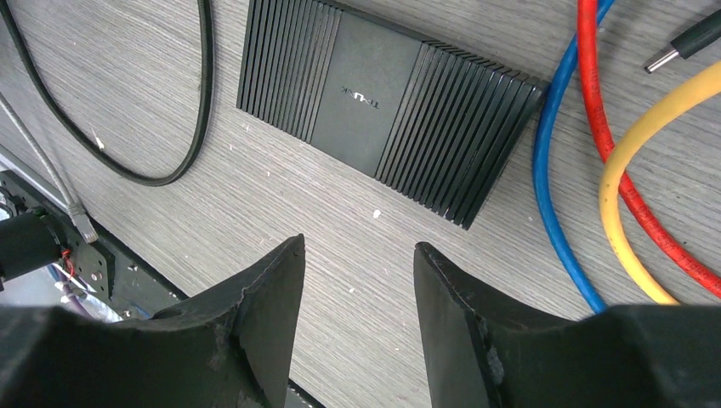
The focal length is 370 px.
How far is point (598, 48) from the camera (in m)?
0.141
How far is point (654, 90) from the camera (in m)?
0.137
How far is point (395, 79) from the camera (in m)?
0.155
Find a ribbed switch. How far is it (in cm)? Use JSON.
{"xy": [383, 111], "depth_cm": 16.3}
